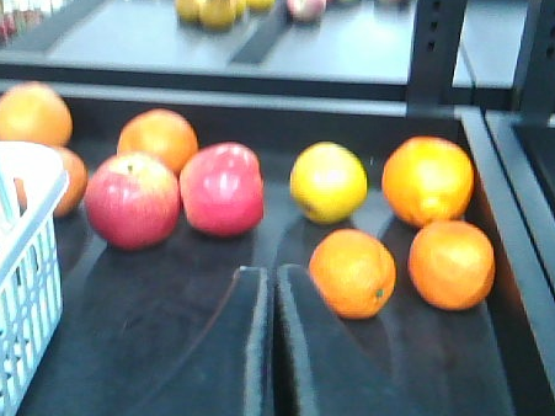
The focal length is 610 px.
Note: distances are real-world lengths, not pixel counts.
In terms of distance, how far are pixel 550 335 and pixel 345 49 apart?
2.572 feet

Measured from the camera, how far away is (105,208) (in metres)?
0.583

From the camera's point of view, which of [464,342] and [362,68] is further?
[362,68]

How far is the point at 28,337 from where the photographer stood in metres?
0.456

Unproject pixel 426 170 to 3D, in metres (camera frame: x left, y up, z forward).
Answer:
(-0.149, 0.038, 0.612)

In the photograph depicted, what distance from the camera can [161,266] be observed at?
602 mm

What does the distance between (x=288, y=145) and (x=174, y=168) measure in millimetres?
173

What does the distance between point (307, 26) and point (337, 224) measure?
0.695m

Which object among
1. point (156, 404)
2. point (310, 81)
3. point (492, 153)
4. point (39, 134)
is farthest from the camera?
point (310, 81)

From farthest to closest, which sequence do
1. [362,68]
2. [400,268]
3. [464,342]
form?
[362,68] > [400,268] > [464,342]

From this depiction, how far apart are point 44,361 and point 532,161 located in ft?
1.782

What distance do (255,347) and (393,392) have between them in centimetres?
2.1

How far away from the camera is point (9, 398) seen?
16.94 inches

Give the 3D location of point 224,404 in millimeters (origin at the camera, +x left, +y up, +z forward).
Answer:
(6, -23, 74)

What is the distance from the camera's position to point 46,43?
3.690 feet

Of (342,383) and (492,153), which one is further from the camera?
(492,153)

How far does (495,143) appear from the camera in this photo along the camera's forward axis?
26.92 inches

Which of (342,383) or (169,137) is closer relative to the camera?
(342,383)

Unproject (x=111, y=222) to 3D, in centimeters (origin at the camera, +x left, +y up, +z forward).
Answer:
(15.6, -1.3, 58.3)

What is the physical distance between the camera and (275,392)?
0.376 feet

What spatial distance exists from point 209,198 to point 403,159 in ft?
0.669

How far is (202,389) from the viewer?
0.254 ft

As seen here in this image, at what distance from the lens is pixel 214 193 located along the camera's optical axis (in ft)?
1.932
